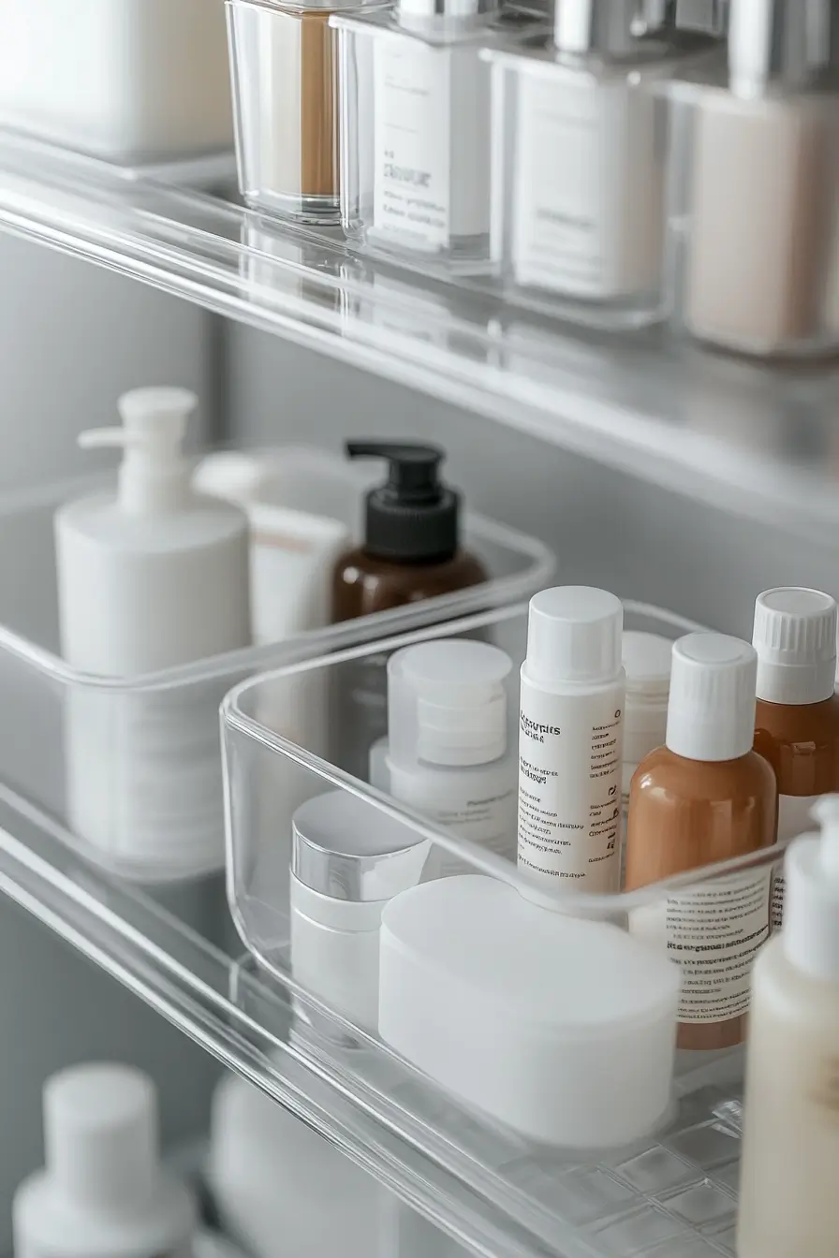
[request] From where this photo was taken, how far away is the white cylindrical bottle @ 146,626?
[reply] 94.7 cm
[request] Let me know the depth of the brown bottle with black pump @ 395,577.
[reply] 95.8 cm
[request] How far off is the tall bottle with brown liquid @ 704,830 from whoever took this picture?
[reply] 74.9 cm
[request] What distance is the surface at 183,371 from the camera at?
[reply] 120.8 cm
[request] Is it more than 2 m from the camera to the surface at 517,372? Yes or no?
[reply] No
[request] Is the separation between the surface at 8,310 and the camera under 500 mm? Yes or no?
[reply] No
